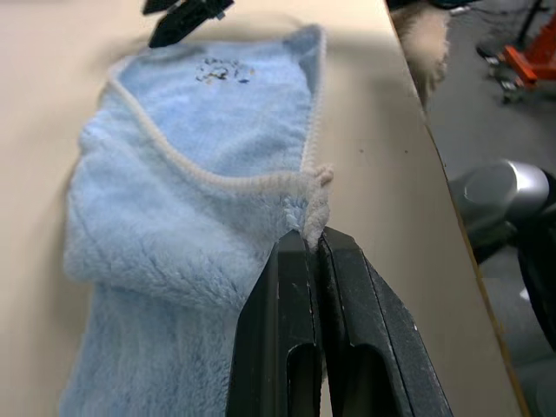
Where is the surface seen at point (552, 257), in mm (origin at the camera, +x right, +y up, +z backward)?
(263, -47, -321)

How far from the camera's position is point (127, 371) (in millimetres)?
135

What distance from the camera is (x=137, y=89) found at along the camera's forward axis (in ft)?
1.019

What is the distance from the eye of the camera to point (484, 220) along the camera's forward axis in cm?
39.8

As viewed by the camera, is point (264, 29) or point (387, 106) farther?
point (264, 29)

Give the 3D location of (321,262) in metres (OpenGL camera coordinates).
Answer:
(0.010, -0.012, -0.078)

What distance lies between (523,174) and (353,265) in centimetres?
41.3

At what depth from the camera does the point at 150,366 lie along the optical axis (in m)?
0.132

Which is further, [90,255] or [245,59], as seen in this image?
[245,59]

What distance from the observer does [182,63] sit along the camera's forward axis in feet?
1.139

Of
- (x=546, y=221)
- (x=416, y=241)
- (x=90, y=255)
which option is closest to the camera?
(x=90, y=255)

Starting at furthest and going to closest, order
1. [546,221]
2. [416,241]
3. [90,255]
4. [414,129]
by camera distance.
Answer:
[546,221]
[414,129]
[416,241]
[90,255]

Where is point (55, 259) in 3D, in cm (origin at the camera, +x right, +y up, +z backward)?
(-12.8, -2.9, -19.5)

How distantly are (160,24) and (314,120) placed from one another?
0.715 feet

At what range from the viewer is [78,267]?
15.7 centimetres

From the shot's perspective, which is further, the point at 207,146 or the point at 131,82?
the point at 131,82

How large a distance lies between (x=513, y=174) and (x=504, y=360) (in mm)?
299

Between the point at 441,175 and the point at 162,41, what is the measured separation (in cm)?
31.5

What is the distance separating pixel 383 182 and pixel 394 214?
29 mm

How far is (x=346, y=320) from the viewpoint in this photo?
0.201 feet

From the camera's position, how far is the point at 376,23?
16.60 inches

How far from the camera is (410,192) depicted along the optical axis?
23.0cm
